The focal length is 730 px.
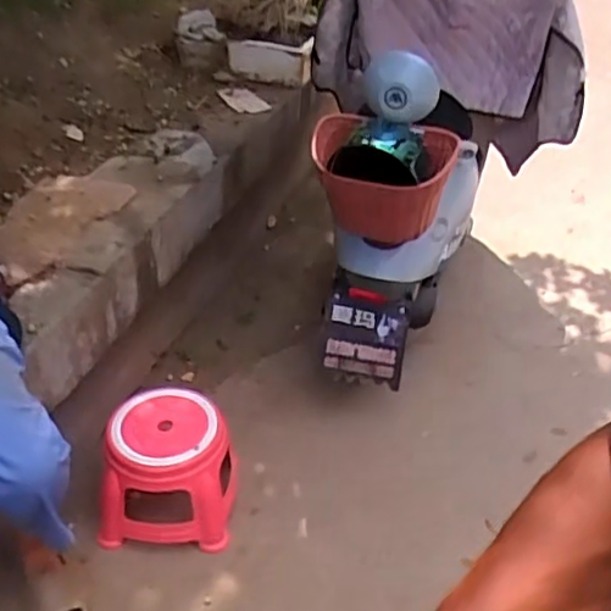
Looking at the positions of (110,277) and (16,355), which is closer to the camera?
(16,355)

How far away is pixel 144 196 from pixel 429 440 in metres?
1.033

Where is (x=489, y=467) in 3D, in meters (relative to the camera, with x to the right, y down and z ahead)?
(0.502, 0.441, 1.983)

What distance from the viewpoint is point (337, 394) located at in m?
2.052

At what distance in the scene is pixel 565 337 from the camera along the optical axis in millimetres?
2362

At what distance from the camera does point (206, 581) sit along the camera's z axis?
1624mm

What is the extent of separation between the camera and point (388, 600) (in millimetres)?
1650

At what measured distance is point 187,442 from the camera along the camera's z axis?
5.385 feet

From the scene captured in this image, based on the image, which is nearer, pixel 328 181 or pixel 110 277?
pixel 328 181

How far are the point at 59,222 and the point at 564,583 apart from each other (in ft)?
5.557

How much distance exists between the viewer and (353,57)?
8.422ft

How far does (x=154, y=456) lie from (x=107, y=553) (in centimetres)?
23.7

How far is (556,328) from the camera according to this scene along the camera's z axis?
2422 mm

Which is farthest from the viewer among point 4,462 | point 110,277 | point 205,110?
point 205,110

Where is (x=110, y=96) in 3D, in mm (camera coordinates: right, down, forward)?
(-685, -734, 2561)

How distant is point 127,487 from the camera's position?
1.599 m

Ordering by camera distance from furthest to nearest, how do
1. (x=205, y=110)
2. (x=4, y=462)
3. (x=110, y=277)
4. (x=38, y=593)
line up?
(x=205, y=110)
(x=110, y=277)
(x=38, y=593)
(x=4, y=462)

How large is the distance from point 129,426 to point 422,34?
1.501 meters

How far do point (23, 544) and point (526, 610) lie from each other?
1.439m

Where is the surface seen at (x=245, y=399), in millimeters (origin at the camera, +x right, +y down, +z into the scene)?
(-163, 257, 2018)

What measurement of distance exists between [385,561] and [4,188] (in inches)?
55.26

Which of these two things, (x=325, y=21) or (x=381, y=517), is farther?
(x=325, y=21)

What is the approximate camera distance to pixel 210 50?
276.8 centimetres
